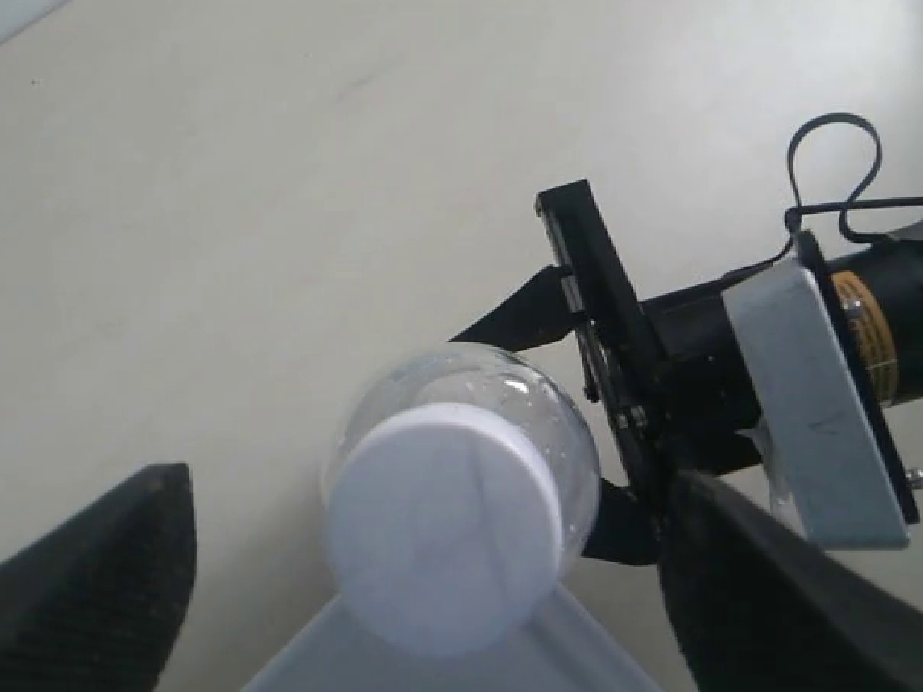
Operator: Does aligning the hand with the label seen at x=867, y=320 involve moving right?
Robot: yes
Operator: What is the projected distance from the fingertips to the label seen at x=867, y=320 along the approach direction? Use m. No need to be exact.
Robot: It's 0.12 m.
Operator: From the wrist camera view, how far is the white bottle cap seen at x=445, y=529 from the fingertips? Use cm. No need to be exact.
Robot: I estimate 1 cm.
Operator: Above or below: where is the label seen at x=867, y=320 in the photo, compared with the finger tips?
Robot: The label seen at x=867, y=320 appears above the finger tips in the photo.
